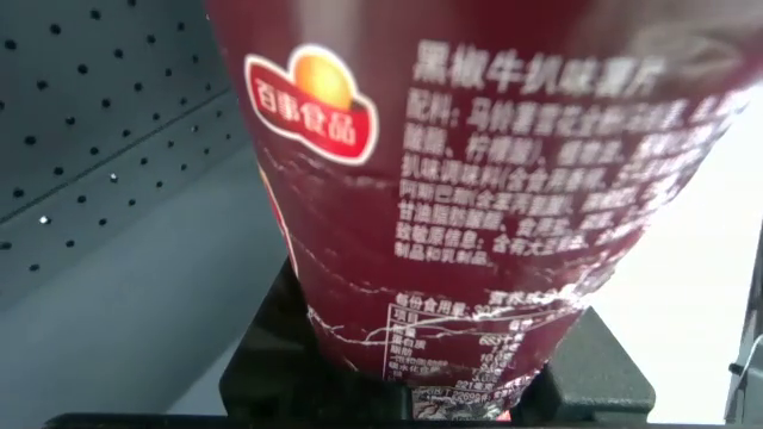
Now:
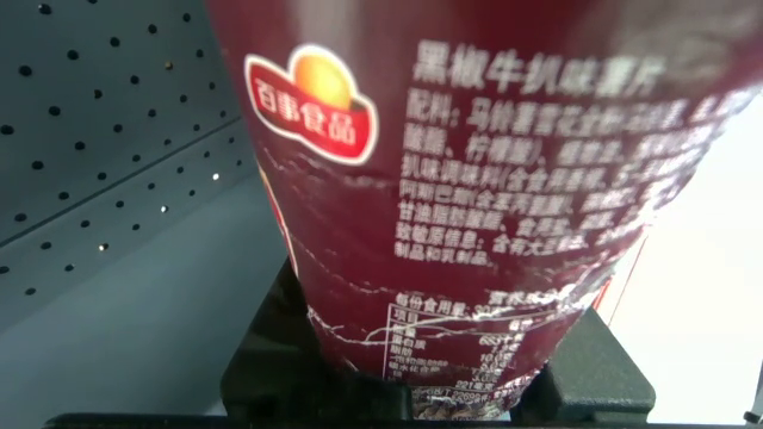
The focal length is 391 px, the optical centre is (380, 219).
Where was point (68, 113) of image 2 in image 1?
[54, 88]
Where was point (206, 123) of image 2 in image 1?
[193, 96]
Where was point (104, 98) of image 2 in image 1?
[89, 73]
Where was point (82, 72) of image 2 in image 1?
[65, 48]
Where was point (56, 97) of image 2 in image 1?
[42, 72]
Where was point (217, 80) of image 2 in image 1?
[200, 53]
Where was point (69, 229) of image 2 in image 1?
[66, 205]
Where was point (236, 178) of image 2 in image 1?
[227, 152]
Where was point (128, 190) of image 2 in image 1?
[120, 165]
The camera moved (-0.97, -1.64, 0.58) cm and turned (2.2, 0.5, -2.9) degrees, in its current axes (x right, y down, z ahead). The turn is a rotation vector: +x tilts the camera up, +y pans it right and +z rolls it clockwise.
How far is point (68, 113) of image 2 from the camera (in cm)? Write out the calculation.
In image 1: (54, 88)
Lens distortion: small
Corrected for the turn = (54, 88) rotated by (-2.2, -0.5, 2.9) degrees = (59, 87)
Disparity in y = 87 - 113 = -26 px
Pixels from centre = 87 - 219 = -132 px
Depth = (focal length · move down - pixels from centre · move ahead) / disparity = (391 · (-1.64) - (-132) · 0.58) / (-26) = (-641.24 - (-76.56)) / (-26) = -564.68 / (-26) = 21.7 cm
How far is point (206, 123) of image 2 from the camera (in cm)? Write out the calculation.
In image 1: (193, 96)
Lens distortion: small
Corrected for the turn = (193, 96) rotated by (-2.2, -0.5, 2.9) degrees = (197, 103)
Disparity in y = 103 - 123 = -20 px
Pixels from centre = 103 - 219 = -116 px
Depth = (focal length · move down - pixels from centre · move ahead) / disparity = (391 · (-1.64) - (-116) · 0.58) / (-20) = (-641.24 - (-67.28)) / (-20) = -573.96 / (-20) = 28.7 cm
